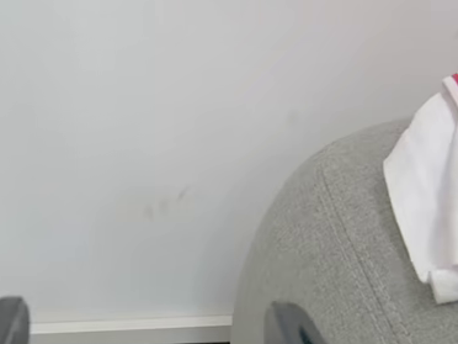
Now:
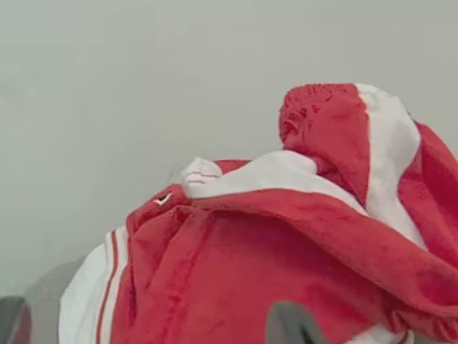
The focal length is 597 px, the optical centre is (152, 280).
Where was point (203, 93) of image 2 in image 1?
out of view
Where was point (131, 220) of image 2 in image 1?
out of view
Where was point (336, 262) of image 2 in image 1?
out of view
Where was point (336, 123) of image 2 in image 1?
out of view
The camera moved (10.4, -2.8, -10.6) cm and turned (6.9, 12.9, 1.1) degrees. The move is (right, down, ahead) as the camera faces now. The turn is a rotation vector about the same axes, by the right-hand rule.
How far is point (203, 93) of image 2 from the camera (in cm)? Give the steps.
Match in image 1: out of view, so can't triangulate
Depth ≈ 56.6 cm
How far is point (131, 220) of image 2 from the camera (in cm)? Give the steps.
Match in image 1: out of view, so can't triangulate
Depth ≈ 40.6 cm
